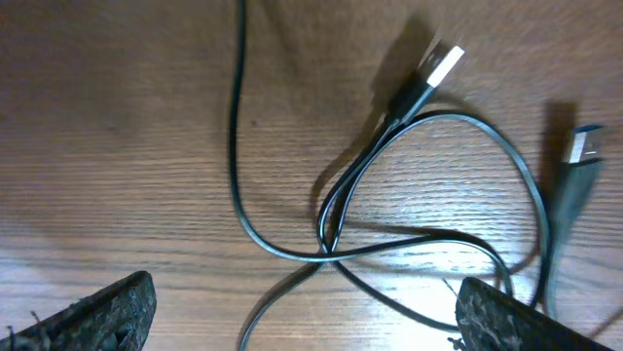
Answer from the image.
The alignment correction needed for the connector at x=582, y=145 in the gripper's frame is 10.3 centimeters right and 3.2 centimeters up.
The fingertips would come level with the connector at x=582, y=145 after a forward move of 4.1 centimeters.
